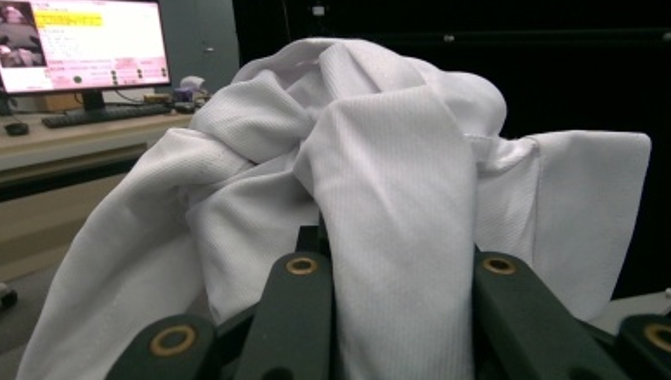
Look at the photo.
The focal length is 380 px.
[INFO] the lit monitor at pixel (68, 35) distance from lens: 146.2 centimetres.
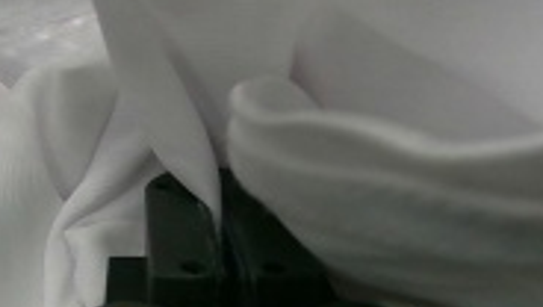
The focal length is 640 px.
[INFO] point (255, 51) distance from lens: 11.3 centimetres.
